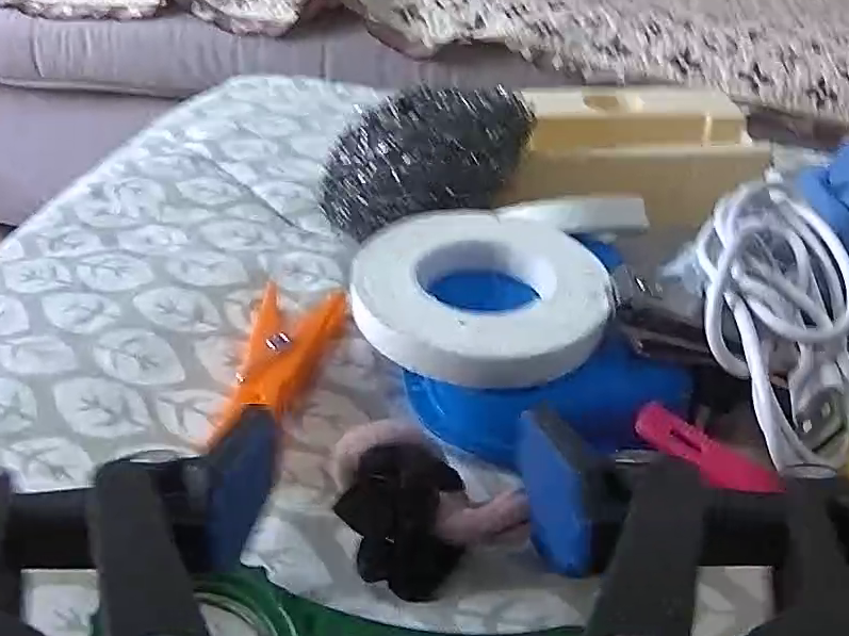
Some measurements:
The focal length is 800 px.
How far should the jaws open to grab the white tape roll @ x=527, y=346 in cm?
5.0
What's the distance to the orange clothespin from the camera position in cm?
16.3
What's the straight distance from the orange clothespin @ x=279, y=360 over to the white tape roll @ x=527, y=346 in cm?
5.3
